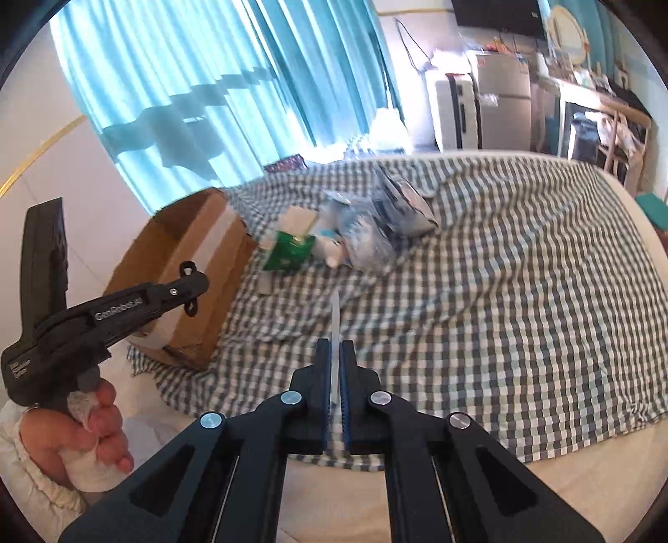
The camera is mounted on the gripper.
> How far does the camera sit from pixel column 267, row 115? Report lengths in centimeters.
159.9
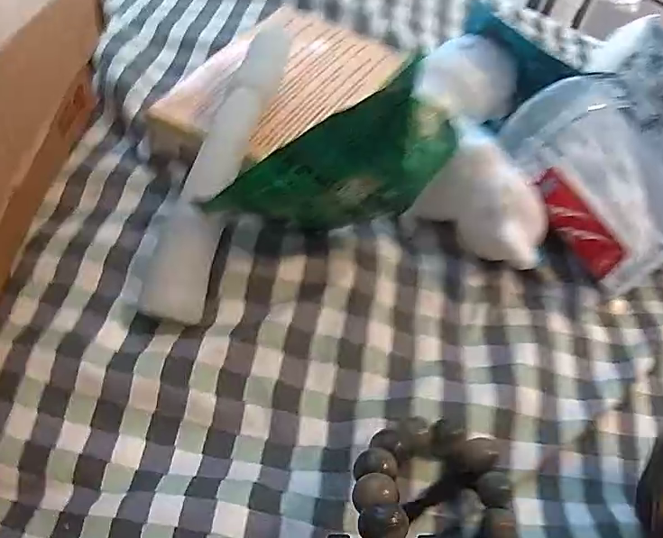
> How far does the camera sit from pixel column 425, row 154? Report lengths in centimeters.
18.4
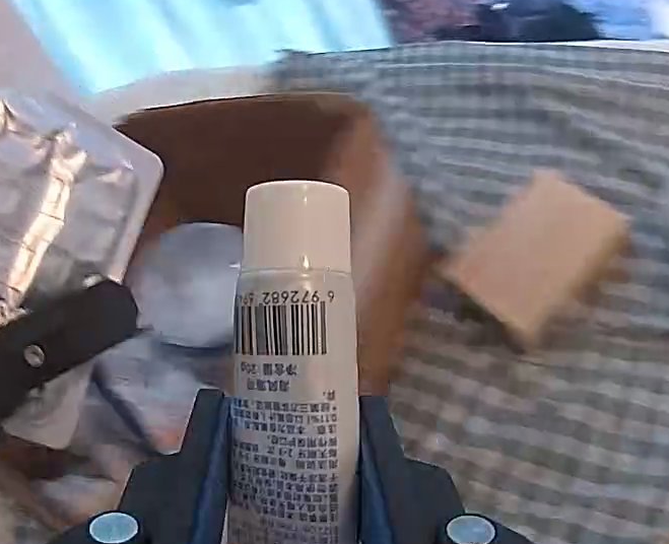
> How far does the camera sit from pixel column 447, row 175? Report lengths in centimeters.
46.8
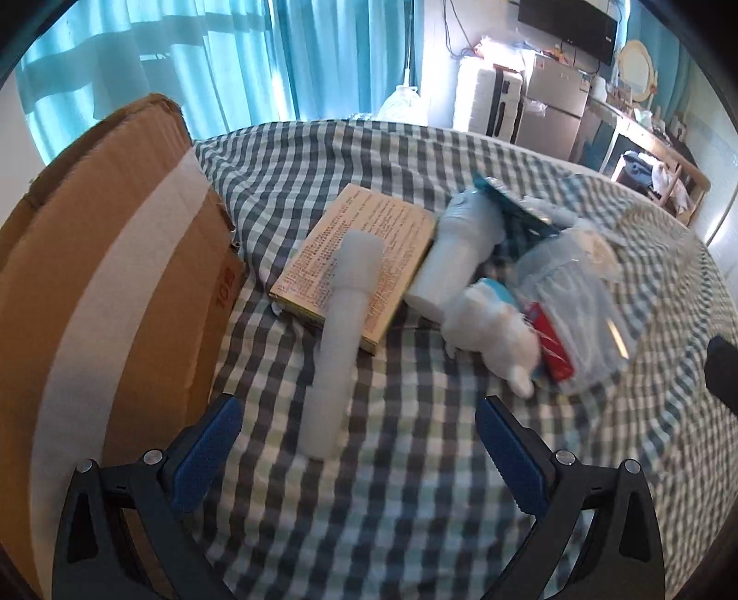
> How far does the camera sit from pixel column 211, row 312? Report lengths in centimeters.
15.1
